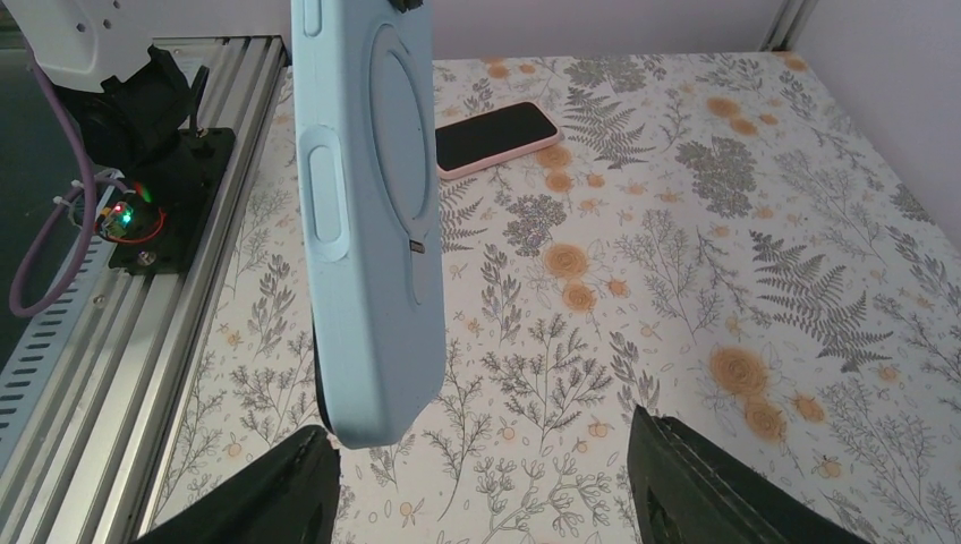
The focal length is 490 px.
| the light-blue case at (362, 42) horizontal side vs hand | left |
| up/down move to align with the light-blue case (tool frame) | up: 7cm |
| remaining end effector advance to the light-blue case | 4cm |
